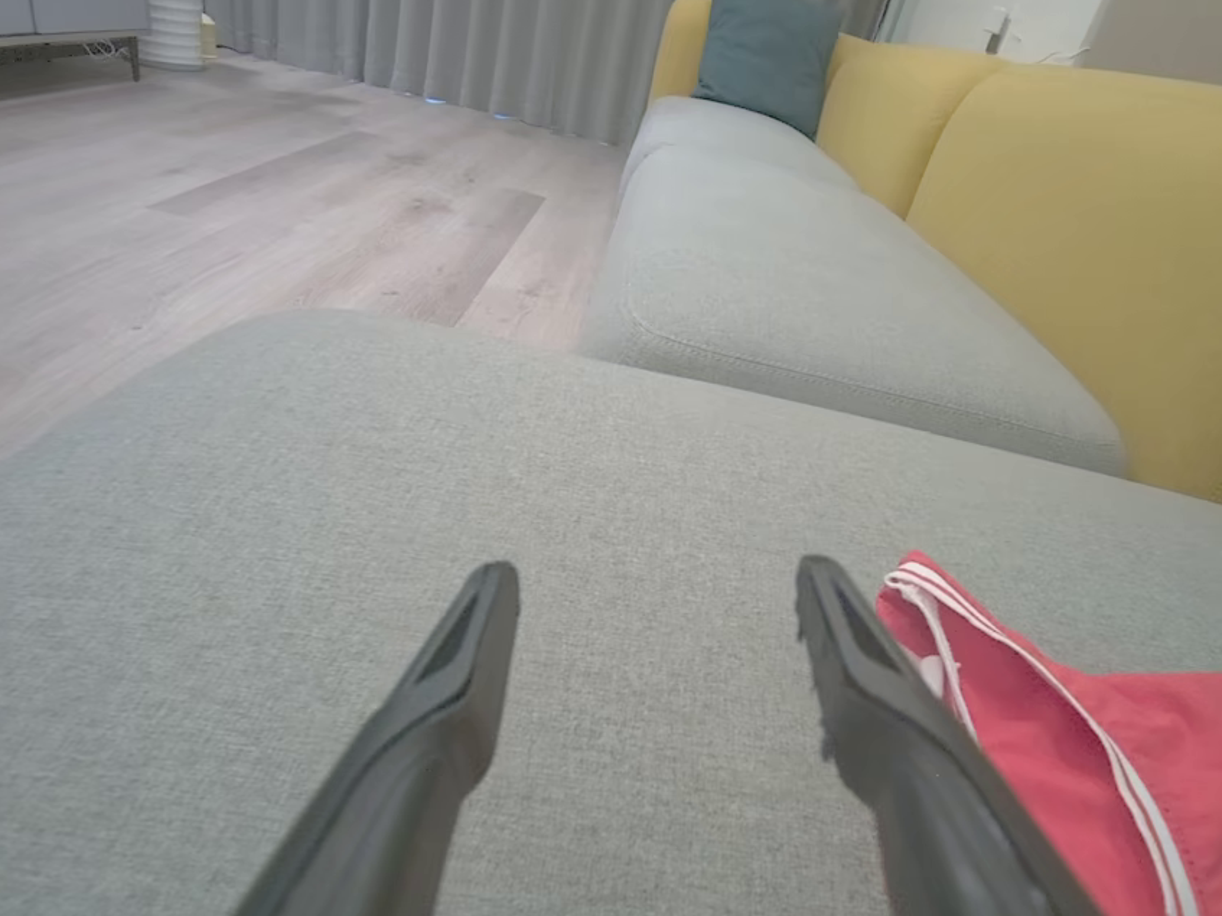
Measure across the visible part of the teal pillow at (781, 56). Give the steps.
Real span ≈ 43.4 cm
Opposite edges: (707, 39), (826, 66)
Span in pixels = √((826 - 707)² + (66 - 39)²) = 122 px
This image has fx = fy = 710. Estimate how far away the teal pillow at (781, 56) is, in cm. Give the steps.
Distance = focal length × real span / span in pixels = 710 × 43.4 / 122 = 252.6 cm
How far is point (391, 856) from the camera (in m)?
0.06
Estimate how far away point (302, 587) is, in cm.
25.0
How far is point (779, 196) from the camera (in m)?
1.13
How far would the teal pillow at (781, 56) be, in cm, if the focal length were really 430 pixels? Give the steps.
Distance = focal length × real span / span in pixels = 430 × 43.4 / 122 = 153.0 cm
